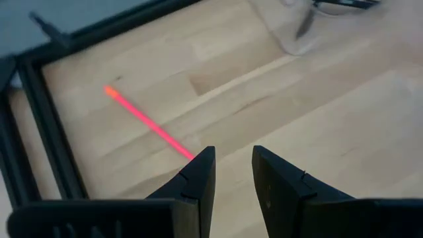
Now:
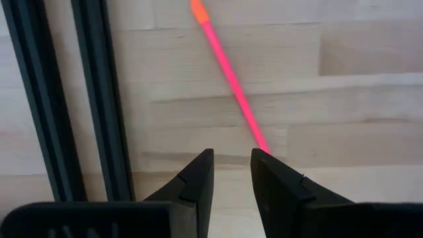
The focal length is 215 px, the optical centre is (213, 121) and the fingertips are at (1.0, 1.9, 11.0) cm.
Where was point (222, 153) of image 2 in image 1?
[160, 172]
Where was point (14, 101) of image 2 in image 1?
out of view
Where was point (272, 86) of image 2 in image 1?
[173, 114]
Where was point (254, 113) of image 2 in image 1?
[170, 135]
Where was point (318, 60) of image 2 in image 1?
[193, 88]
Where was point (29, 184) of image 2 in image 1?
out of view
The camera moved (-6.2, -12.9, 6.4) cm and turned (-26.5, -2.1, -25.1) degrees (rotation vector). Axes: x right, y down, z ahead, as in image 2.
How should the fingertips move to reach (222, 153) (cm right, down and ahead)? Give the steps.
In image 1: (160, 172)
Lens distortion: small
Corrected for the turn = (160, 172) rotated by (26.5, 2.1, 25.1) degrees = (172, 48)
Disparity in y = 48 - 153 = -105 px
Pixels from centre = 48 - 121 = -73 px
Depth = (focal length * move down - pixels from centre * move ahead) / disparity = (215 * (-12.9) - (-73) * 6.4) / (-105) = (-2773.5 - (-467.2)) / (-105) = -2306.3 / (-105) = 22.0 cm
Right of the camera = (x - centre x) * depth / focal length = (222 - 213) * 22.0 / 215 = 0.9 cm
Down from the camera = (y - centre y) * depth / focal length = (153 - 121) * 22.0 / 215 = 3.3 cm
Offset = (right, down, depth) - fingertips = (0.9, 3.3, 22.0) - (1.0, 1.9, 11.0) = (-0.1, 1.4, 11.0) cm
Between the fingers? no
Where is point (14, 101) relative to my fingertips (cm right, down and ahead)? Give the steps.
In image 1: out of view, so can't triangulate
Depth ~ 20.1 cm
Right of the camera ~ -18.8 cm
Down from the camera ~ -1.9 cm
Offset = (right, down, depth) - fingertips = (-18.8, -1.9, 20.1) - (1.0, 1.9, 11.0) = (-19.8, -3.8, 9.1) cm
Between the fingers? no
